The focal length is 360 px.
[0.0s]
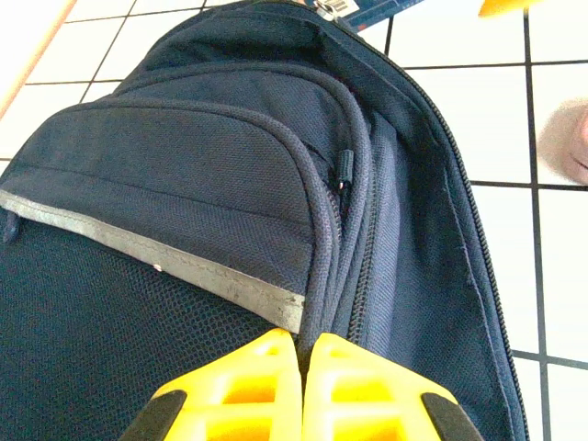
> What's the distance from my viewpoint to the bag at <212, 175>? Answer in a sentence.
The distance from the camera to the bag at <212, 175> comes out to 0.128 metres.
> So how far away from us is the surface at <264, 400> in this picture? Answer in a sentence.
The distance from the camera to the surface at <264, 400> comes out to 0.073 metres.
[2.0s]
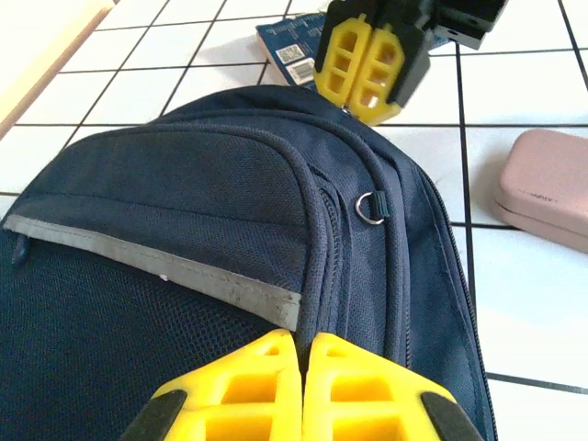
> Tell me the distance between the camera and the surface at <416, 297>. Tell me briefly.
The surface at <416, 297> is at a depth of 0.156 metres.
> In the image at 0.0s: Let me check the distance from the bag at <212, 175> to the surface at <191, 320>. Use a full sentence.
The bag at <212, 175> and the surface at <191, 320> sit about 0.050 metres from each other.
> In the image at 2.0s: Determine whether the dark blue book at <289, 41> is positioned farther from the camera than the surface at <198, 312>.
yes
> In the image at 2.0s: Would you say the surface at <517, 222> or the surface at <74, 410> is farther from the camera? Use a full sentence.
Between the surface at <74, 410> and the surface at <517, 222>, the one that lies farther from the camera is the surface at <517, 222>.
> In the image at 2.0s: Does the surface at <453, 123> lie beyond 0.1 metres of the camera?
yes
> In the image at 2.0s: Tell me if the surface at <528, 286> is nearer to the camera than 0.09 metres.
no
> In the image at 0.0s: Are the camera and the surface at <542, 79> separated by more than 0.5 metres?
no
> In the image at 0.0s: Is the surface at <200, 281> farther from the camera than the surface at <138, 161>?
no
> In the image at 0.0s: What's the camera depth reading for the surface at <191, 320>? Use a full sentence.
From the lens, the surface at <191, 320> is about 0.119 metres away.
